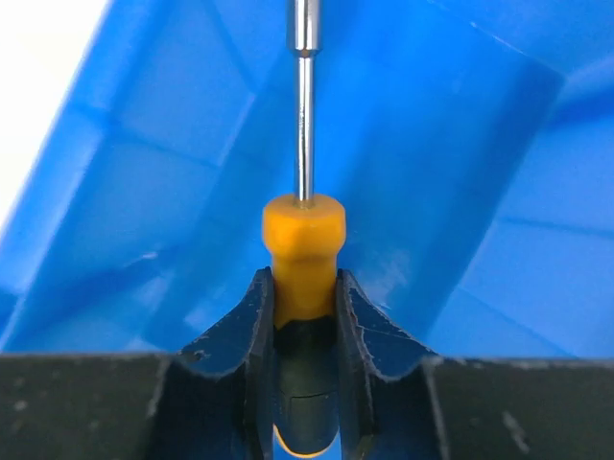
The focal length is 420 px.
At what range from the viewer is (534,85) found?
0.637ft

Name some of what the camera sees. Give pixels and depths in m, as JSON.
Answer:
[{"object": "screwdriver", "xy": [302, 251], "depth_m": 0.116}]

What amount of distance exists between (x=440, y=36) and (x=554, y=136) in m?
0.071

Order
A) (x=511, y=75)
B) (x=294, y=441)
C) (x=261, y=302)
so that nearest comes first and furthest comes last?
1. (x=261, y=302)
2. (x=294, y=441)
3. (x=511, y=75)

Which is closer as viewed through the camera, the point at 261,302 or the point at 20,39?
the point at 261,302

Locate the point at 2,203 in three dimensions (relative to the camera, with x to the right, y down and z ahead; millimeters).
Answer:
(-153, -13, 209)

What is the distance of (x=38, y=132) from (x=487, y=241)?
0.744 feet

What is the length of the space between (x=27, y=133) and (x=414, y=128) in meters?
0.190

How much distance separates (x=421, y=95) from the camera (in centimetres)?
19.6

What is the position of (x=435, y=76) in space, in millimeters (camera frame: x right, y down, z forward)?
(61, -73, 196)

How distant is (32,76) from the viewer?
0.204 m

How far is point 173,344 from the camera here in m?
0.208

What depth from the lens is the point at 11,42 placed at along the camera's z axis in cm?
20.4

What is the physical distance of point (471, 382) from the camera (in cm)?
3.3

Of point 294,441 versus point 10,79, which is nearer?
point 294,441

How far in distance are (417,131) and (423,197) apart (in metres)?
0.032

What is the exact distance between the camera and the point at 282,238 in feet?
0.382

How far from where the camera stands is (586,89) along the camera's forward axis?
18.0 cm
